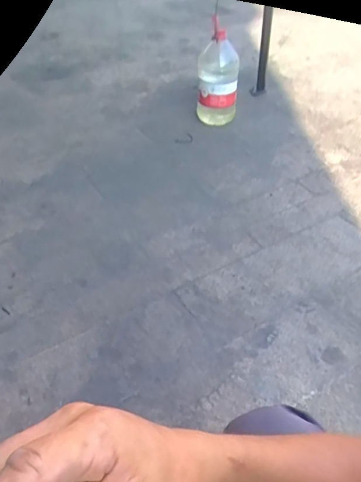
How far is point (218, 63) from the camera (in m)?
1.526
